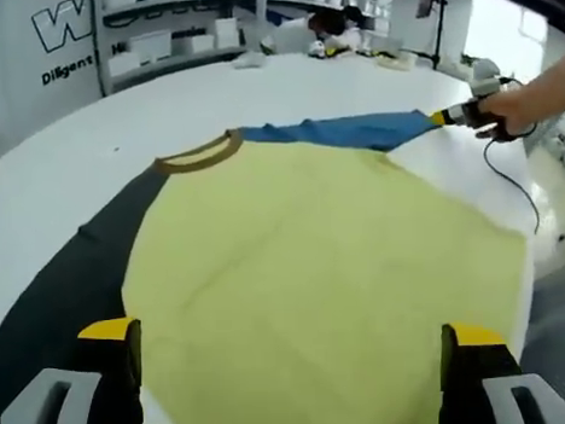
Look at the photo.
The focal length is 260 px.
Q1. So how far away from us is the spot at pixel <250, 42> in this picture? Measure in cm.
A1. 172.1

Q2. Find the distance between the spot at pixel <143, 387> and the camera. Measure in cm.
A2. 12.4

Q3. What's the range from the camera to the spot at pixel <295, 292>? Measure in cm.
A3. 18.6

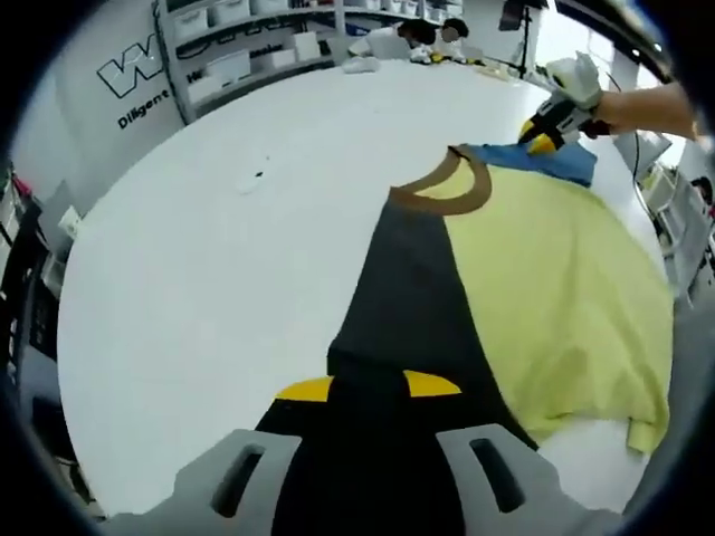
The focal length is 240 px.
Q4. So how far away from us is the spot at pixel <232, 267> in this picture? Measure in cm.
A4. 17.2

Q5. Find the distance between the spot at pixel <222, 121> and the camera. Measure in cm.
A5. 42.1

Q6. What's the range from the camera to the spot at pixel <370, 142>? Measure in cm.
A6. 26.9

